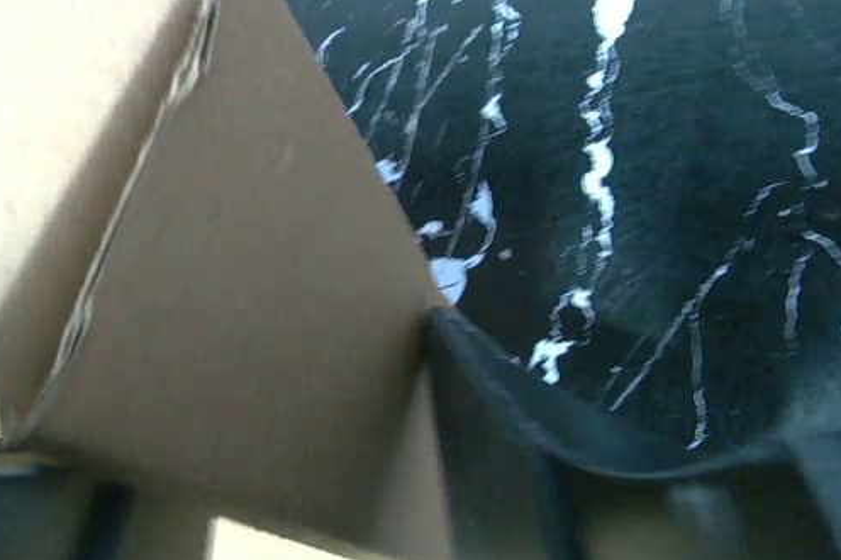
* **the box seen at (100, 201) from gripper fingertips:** 84 mm
